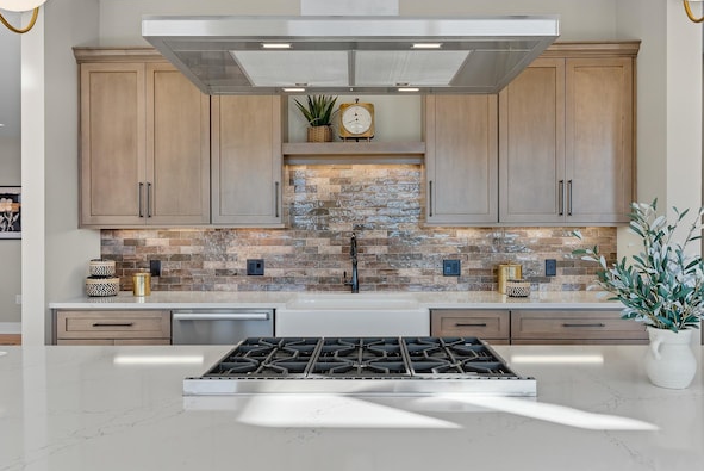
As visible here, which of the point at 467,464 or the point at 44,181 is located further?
the point at 44,181

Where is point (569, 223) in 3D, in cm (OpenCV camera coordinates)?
(127, -7, 329)

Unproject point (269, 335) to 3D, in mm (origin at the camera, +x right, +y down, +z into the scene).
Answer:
(-454, 553, 3132)

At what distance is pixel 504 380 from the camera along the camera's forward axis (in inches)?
54.6

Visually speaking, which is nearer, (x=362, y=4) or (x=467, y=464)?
(x=467, y=464)

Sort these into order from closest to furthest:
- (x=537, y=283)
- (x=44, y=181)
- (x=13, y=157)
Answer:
(x=44, y=181) → (x=537, y=283) → (x=13, y=157)

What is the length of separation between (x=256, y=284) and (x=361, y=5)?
7.68 ft

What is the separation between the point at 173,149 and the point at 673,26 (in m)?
2.85

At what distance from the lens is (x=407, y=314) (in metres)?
3.08

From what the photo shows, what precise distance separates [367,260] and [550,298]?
1145 millimetres

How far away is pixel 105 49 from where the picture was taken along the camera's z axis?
333cm

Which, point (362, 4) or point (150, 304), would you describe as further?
point (150, 304)

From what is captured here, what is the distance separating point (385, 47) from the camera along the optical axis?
1.64 meters

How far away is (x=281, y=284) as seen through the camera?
3693 millimetres

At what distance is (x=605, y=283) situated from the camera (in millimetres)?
1456

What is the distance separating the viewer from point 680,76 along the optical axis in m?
2.98

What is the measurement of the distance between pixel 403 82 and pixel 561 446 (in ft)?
4.52

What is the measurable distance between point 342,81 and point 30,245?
6.84 ft

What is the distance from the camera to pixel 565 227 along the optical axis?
3559mm

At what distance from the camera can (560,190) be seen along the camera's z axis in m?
3.33

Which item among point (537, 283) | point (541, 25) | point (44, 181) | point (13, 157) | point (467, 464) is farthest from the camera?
point (13, 157)

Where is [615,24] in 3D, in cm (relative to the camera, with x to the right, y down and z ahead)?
(168, -134, 360)

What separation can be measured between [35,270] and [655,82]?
3525 millimetres
